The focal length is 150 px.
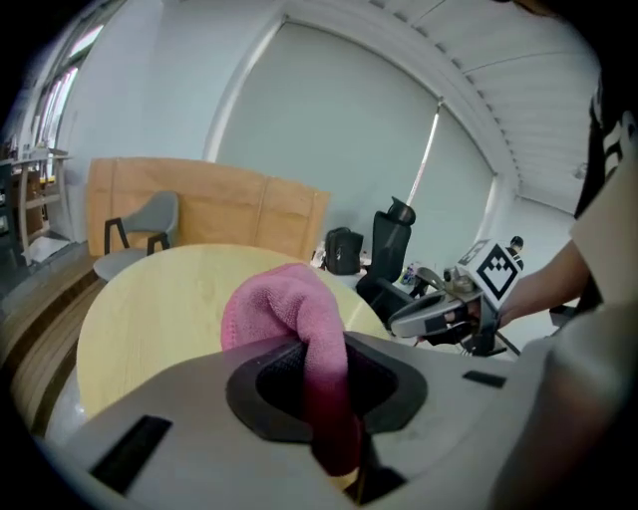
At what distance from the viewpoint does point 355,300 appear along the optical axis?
1.381 feet

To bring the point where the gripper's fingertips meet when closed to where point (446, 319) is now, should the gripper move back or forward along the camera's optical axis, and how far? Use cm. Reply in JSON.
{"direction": "forward", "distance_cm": 4.2}

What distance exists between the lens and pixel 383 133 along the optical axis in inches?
40.65

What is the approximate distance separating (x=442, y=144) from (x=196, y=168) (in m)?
2.210

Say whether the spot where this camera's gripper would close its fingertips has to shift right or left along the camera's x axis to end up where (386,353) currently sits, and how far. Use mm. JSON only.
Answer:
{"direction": "right", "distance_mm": 26}

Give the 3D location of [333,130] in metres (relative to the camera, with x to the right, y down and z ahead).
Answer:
(0.102, -0.965, 0.963)

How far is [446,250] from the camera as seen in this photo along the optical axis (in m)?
1.691

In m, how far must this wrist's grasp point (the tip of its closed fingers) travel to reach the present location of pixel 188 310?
0.249

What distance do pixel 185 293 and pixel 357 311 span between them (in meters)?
0.390

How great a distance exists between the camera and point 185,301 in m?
0.208

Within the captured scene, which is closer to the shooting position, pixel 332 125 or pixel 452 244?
pixel 332 125

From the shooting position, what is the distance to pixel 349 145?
1035 millimetres

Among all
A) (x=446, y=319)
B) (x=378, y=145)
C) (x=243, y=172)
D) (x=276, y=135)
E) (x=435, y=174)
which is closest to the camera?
(x=446, y=319)

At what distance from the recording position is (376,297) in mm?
861

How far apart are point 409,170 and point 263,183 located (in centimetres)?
131.9

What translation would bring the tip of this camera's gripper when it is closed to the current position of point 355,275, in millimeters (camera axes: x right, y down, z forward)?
(304, 124, 1197)

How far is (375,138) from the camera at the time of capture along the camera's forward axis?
3.419 feet

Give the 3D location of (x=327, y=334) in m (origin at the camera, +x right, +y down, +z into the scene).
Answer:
(0.004, 0.045, 0.079)

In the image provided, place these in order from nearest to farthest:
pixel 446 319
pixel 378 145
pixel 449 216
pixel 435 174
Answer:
pixel 446 319 → pixel 378 145 → pixel 435 174 → pixel 449 216

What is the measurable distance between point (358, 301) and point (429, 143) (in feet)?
5.810

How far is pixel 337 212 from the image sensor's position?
4.056 feet

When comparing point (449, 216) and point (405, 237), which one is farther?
point (449, 216)

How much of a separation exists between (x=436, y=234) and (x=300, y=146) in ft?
5.747

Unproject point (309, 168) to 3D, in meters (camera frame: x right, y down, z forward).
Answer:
(-0.082, -0.661, 1.047)

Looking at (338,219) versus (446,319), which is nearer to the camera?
(446,319)

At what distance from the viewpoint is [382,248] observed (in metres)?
1.014

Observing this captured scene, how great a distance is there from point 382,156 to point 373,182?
0.822 feet
